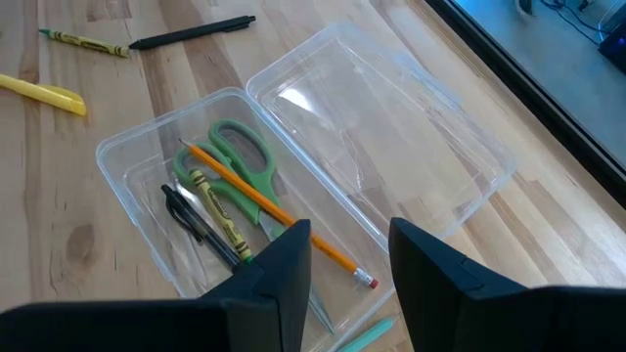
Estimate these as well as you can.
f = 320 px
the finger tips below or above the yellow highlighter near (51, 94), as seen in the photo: below
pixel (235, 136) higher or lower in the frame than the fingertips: higher
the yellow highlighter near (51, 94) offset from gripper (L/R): left: 24.5 cm
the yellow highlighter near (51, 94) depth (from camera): 27.5 cm
